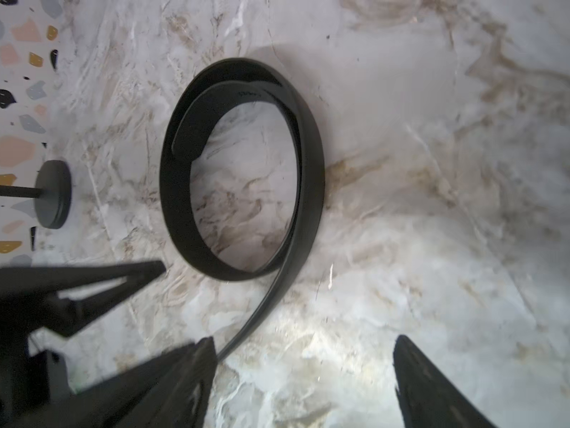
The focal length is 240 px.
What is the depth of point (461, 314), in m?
0.149
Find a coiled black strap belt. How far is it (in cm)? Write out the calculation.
Position in the image: (236, 81)
Edges: (200, 73), (286, 290)
Span in pixels = sqrt((286 - 200)^2 + (290 - 73)^2) = 233 px
Real span: about 19.5 cm
Distance from the camera = focal length * real span / span in pixels = 240 * 19.5 / 233 = 20.1 cm
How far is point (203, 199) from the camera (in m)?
0.261
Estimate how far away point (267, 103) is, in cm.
22.4
